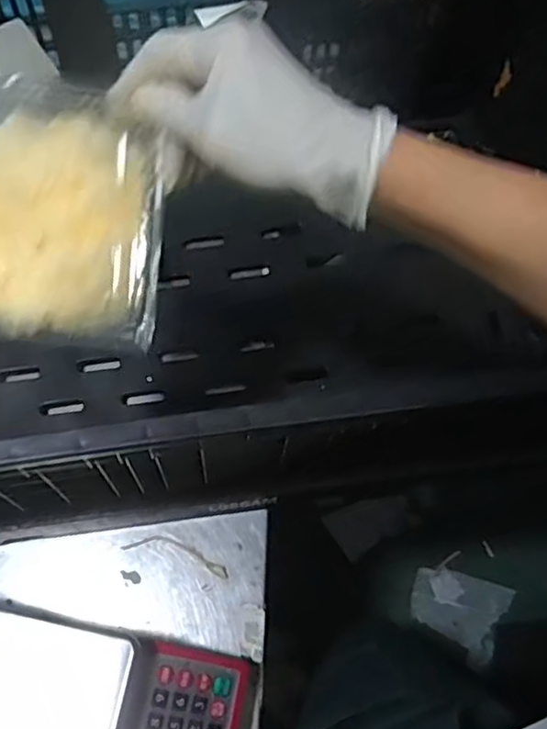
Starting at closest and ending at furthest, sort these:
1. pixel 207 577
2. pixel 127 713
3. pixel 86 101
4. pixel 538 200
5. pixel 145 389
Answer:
pixel 538 200
pixel 86 101
pixel 127 713
pixel 207 577
pixel 145 389

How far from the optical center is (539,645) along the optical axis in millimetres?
1255

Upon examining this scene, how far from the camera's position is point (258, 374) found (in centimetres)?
65.6

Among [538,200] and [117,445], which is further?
[117,445]

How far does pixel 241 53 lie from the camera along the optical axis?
0.339m

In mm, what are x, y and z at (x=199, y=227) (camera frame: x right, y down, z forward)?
(-76, -129, 699)

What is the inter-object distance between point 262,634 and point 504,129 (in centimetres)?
50.8

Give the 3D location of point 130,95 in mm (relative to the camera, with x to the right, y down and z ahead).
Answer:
(-76, -135, 379)

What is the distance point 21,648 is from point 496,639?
3.551ft

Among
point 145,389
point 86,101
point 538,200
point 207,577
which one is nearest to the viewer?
point 538,200

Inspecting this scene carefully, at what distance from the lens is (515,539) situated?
1253 mm

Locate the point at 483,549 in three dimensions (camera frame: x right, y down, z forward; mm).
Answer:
(412, 370, 1302)

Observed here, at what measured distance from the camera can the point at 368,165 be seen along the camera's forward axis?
0.343m

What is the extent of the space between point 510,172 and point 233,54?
5.55 inches

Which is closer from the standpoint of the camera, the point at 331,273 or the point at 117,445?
the point at 117,445

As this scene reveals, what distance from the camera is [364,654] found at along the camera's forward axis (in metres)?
0.616

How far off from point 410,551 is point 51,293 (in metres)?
1.113

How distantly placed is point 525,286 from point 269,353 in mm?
331

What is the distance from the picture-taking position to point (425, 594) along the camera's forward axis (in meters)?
1.285

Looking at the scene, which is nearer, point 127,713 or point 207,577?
point 127,713

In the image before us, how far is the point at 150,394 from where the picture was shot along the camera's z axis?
63.6 cm

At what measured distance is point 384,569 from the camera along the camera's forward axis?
1.283m

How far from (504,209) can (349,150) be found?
0.080 meters
